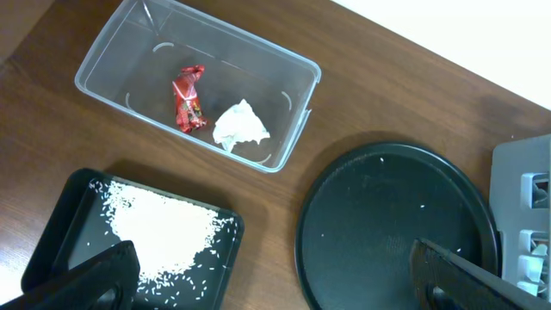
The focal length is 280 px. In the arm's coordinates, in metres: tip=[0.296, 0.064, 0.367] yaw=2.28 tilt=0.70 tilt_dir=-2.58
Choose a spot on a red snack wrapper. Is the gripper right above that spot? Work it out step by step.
Red snack wrapper: at (190, 120)
Where the gripper would land: (247, 227)
Gap right in the picture ~ -0.098 m
Gap up in the picture ~ 0.173 m
Picture right, in the arm's axes = (cos(yaw), sin(yaw)) = (cos(2.28), sin(2.28)) = (-0.651, 0.759)
Picture up, in the arm's axes = (-sin(yaw), cos(yaw)) = (-0.759, -0.651)
Move = gap right * picture right + gap up * picture up = -0.098 * (-0.651, 0.759) + 0.173 * (-0.759, -0.651) = (-0.068, -0.187) m
New position = tip + move = (0.296, 0.064) + (-0.068, -0.187) = (0.228, -0.123) m
Distance to move = sqrt((-0.068)**2 + (-0.187)**2) = 0.199 m
Lined up (within 0.02 m)? 0.199 >= 0.02, so no
